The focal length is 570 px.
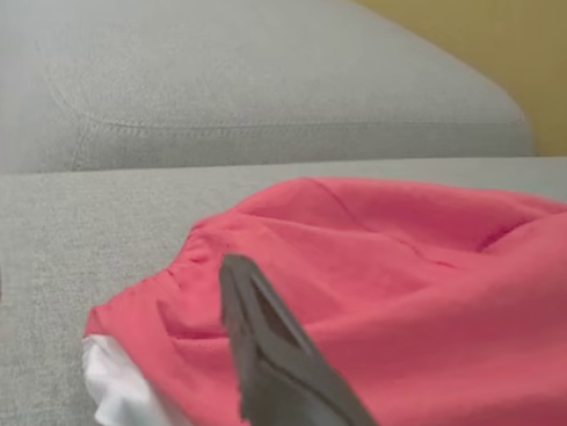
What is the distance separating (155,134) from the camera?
487 millimetres

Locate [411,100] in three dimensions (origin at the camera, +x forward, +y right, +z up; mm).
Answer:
(636, 122, 113)

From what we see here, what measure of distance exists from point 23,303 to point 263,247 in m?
0.099

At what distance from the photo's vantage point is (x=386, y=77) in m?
0.655

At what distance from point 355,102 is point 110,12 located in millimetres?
289

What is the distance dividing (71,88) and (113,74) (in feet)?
0.137

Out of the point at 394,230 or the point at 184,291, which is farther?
the point at 394,230

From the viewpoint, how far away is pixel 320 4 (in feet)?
2.748

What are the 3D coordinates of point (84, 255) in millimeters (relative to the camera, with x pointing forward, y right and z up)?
(249, -89, -20)

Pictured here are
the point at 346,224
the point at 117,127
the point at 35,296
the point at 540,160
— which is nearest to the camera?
the point at 35,296

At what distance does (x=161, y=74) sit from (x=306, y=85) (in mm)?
145

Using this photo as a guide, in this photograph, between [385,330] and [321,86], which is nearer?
[385,330]

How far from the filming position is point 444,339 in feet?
0.633

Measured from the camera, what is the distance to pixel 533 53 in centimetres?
78.0

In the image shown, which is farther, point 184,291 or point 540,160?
point 540,160

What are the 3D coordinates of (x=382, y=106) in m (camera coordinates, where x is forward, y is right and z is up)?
(0.612, 0.091, 0.105)

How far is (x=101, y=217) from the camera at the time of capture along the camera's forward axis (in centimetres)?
28.1

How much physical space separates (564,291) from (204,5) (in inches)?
22.76

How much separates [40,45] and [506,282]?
0.534 metres

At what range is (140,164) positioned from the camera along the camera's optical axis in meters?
0.482

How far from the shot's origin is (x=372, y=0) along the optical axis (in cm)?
101.0

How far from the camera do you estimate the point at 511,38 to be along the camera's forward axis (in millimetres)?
801

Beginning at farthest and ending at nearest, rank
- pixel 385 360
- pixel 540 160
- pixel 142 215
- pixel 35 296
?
pixel 540 160, pixel 142 215, pixel 35 296, pixel 385 360
